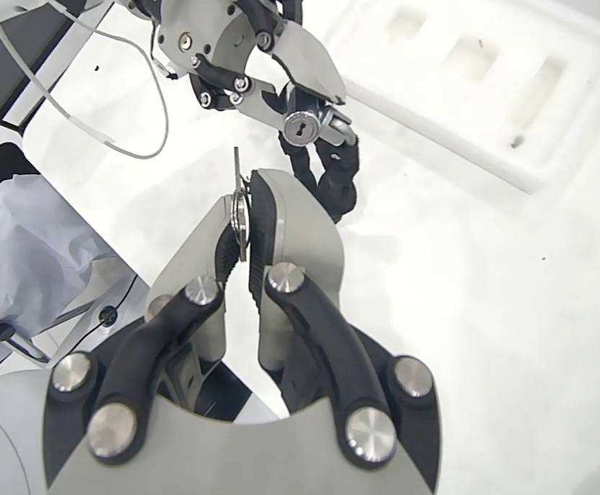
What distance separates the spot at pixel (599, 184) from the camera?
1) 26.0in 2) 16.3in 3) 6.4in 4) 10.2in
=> 2)
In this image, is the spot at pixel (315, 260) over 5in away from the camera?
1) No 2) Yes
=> 1)
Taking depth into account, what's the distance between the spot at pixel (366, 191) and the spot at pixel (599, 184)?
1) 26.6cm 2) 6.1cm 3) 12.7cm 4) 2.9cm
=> 1)
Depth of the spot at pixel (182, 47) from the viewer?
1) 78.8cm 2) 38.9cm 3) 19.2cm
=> 3)
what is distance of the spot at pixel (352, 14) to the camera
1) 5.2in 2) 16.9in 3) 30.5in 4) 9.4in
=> 2)
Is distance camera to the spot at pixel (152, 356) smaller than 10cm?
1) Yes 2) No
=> 1)
